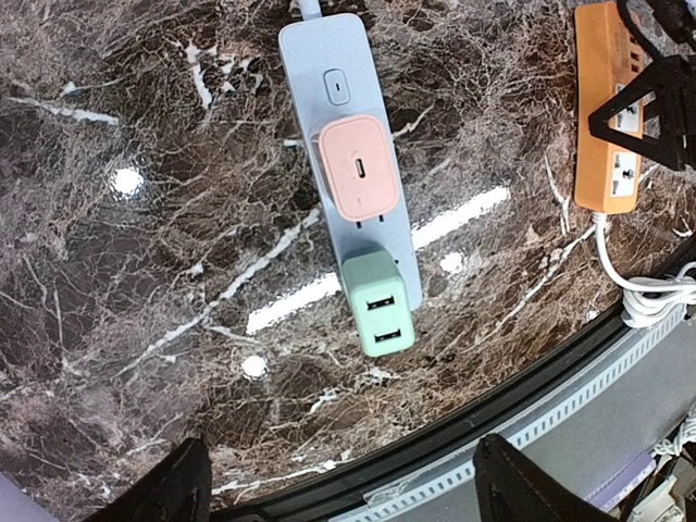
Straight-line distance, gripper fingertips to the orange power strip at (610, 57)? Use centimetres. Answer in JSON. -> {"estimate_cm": 28.1}
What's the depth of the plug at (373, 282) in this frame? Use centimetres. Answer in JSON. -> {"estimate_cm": 16.3}
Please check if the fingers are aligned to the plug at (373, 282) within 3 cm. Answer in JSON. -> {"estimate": true}
